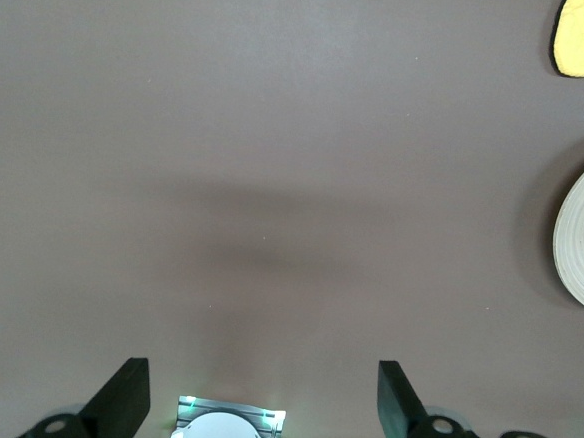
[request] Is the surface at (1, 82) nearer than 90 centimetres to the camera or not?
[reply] yes
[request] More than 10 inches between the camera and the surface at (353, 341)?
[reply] yes
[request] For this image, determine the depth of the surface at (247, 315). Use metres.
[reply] 0.646 metres
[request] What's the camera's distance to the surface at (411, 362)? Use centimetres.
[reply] 67.1 centimetres
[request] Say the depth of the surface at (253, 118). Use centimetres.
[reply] 55.2 centimetres
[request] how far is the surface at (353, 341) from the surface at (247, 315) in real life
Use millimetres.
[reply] 186 millimetres
